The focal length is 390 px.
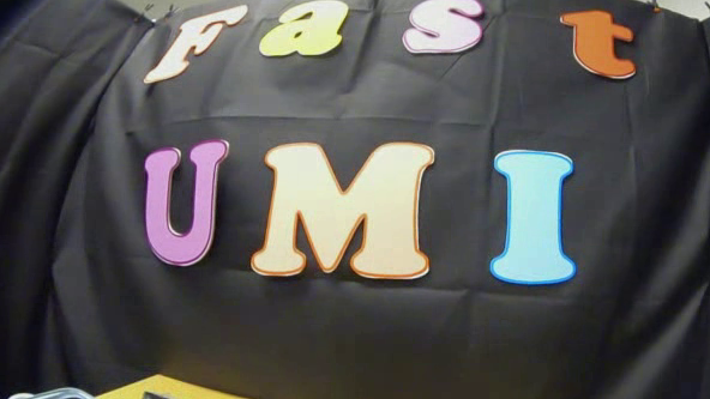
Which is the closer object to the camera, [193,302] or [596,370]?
[596,370]

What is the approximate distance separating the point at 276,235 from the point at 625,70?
3.107 feet

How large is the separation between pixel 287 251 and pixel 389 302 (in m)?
0.247

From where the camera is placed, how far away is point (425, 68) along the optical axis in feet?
2.838

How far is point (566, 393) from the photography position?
60.5cm

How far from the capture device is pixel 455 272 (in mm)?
716

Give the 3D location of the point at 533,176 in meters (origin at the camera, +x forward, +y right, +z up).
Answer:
(0.737, 0.361, 0.065)

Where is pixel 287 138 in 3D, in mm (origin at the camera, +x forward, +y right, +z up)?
(875, -163, 162)

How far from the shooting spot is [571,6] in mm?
847

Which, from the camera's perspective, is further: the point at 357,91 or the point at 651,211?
the point at 357,91

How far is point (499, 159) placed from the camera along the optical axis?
76.6 cm

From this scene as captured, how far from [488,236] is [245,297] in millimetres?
541

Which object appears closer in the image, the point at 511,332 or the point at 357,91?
the point at 511,332

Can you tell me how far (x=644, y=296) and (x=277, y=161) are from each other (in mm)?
879

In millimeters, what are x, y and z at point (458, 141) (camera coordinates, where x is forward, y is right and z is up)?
(800, 213, 144)

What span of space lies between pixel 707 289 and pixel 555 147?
20.96 inches

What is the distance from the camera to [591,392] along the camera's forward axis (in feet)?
1.962

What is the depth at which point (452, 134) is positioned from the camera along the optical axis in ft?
2.647

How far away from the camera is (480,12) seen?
0.890m

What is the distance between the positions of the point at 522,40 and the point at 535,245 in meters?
0.599

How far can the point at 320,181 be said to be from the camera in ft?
2.703
